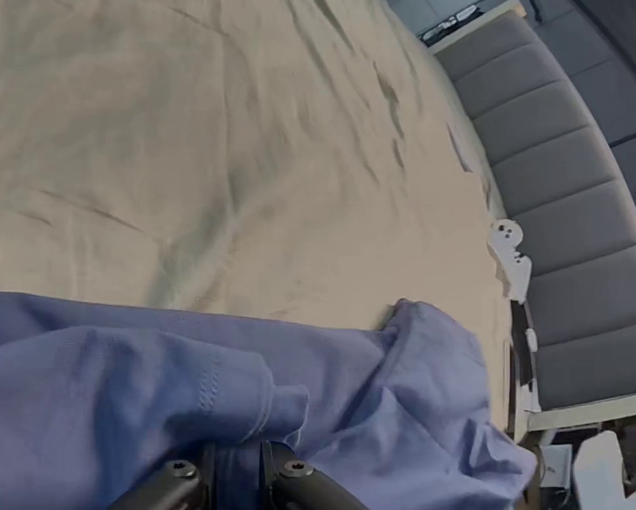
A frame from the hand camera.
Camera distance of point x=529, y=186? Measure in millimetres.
Approximately 853 mm.
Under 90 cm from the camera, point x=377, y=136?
Yes.
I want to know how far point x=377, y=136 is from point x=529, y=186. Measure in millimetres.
Approximately 696 mm.
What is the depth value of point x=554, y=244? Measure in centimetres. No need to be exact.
It's about 78 cm away.
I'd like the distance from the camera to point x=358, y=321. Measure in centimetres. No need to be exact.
The depth is 23 cm.
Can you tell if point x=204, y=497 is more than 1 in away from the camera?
Yes.
